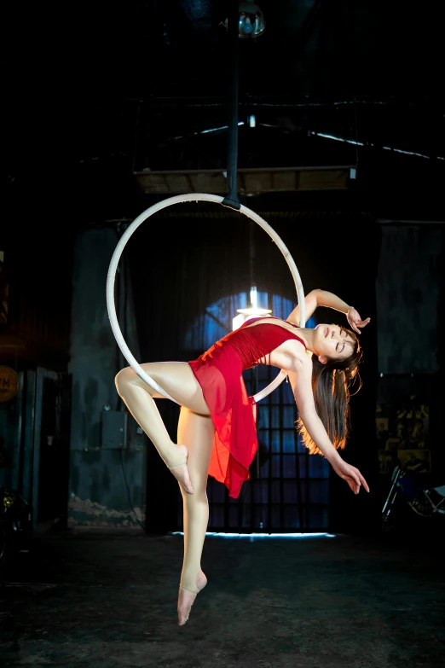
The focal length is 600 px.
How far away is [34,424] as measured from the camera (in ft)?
26.7

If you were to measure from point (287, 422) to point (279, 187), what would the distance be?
3.33 m

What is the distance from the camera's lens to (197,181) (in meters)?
6.18

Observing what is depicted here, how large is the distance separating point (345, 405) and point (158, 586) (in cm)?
326

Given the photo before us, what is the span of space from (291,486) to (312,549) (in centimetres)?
107

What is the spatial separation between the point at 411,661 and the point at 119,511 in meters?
5.50

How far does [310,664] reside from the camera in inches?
141

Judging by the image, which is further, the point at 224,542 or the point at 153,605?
the point at 224,542

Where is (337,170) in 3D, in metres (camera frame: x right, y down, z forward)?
(1.10, -1.57, 5.74)

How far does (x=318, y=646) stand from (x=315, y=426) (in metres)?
2.07

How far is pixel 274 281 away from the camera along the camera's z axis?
8.30 m

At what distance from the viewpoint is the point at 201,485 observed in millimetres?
2740

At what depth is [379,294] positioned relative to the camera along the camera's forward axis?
8641mm

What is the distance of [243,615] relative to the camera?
4539 millimetres

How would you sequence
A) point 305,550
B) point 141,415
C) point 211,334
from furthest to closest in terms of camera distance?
point 211,334 > point 305,550 > point 141,415

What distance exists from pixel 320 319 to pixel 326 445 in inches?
229

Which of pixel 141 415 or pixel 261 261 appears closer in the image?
pixel 141 415

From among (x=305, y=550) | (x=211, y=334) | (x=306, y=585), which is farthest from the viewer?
(x=211, y=334)

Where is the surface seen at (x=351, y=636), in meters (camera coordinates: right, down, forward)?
(0.88, 2.06, 4.08)

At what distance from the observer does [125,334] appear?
877cm

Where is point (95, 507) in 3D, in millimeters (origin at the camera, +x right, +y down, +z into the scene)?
(-1814, 2463, 8531)

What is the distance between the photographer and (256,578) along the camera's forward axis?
5.68 metres

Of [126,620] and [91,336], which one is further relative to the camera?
[91,336]
